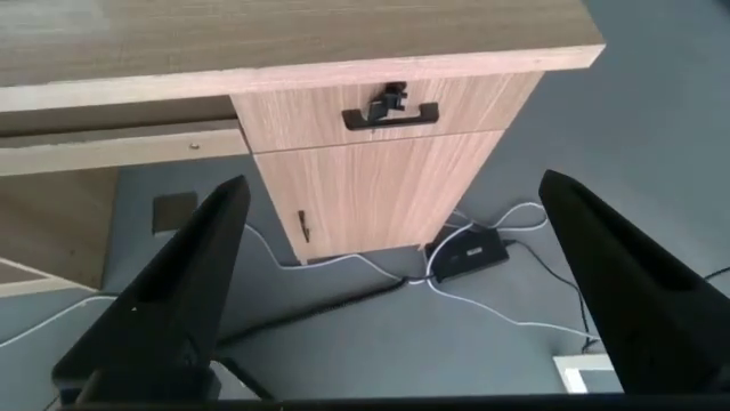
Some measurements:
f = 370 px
What's the range from the camera to pixel (554,37)? Answer: The depth is 36.3 cm.
dist pixel (33,56) to pixel (501,188)? Answer: The distance is about 108.8 cm.
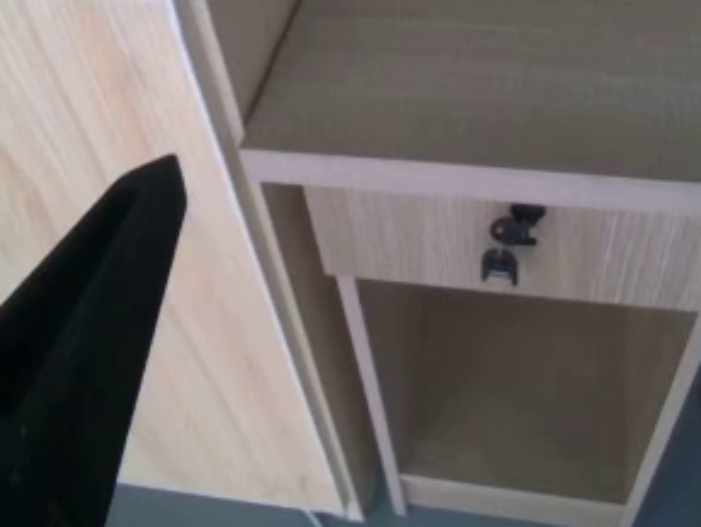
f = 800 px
What's the range from the camera to pixel (280,467)? Answer: The depth is 85.9 cm.
dist pixel (217,98) to pixel (527,6)? Answer: The distance is about 22.0 cm.
